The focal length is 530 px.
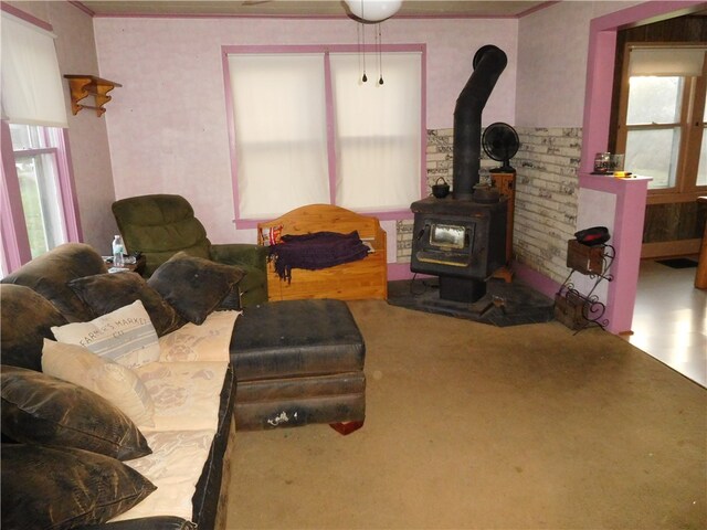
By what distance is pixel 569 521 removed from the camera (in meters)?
2.10

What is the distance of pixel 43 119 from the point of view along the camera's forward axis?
10.2 ft

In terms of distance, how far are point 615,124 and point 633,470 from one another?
3.87 m

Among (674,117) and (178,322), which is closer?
(178,322)

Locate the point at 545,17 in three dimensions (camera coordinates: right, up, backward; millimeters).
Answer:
(1637, 2118, -4512)

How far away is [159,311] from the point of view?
2691mm

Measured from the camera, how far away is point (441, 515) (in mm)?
2152

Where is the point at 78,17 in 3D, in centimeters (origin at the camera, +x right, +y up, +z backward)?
(-211, 190, -405)

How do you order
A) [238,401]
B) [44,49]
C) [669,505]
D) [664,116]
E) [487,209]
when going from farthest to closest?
[664,116] → [487,209] → [44,49] → [238,401] → [669,505]

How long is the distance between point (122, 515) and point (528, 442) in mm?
1909

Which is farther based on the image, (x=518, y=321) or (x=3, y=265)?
(x=518, y=321)

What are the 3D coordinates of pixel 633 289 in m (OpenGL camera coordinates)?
(2.02, -0.18, -3.81)

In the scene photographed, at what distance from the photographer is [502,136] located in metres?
4.99

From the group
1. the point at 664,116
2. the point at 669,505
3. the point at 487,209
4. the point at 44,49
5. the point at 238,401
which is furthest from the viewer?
the point at 664,116

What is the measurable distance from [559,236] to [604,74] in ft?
4.33

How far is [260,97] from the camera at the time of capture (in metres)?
4.75

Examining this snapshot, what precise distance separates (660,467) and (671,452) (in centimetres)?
16

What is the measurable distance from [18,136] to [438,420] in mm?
2923

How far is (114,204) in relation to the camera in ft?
13.4

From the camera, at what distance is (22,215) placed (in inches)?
113

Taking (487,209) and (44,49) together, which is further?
(487,209)

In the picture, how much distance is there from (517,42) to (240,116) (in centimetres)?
271

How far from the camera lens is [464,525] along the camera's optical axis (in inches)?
82.5
